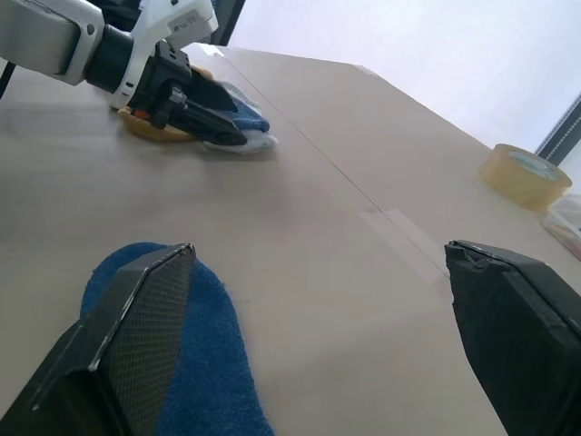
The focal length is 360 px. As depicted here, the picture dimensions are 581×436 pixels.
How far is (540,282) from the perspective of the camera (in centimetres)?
6.8

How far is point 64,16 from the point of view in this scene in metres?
0.252

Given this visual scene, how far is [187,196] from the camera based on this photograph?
301mm

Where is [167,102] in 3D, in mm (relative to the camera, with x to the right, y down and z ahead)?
(-98, -96, 299)

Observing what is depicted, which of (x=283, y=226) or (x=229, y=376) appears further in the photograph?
(x=283, y=226)

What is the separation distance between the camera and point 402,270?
30.9 cm

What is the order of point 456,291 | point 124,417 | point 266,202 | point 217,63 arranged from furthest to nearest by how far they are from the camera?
point 217,63 → point 266,202 → point 456,291 → point 124,417

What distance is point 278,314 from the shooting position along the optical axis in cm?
23.1

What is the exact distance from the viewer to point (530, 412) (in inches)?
2.52

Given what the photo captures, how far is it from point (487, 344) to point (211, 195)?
0.261 metres

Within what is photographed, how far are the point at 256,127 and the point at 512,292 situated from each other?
0.342m

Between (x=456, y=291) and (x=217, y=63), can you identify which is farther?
(x=217, y=63)

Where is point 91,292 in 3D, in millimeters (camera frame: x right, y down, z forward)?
(-98, 38, 180)

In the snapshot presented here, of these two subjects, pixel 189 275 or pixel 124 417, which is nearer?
pixel 124 417

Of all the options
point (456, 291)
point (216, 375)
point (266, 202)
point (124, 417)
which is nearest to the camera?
point (124, 417)

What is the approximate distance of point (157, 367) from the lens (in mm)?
73

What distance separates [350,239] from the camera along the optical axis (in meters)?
0.323

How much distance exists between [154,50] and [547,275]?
11.92 inches

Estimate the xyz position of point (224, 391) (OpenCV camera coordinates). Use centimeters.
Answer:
(-3.0, 8.7, 17.9)

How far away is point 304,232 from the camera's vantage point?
310mm

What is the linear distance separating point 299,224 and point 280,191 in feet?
0.163

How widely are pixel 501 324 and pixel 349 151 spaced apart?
418 mm

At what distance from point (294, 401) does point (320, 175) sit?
25.6 centimetres
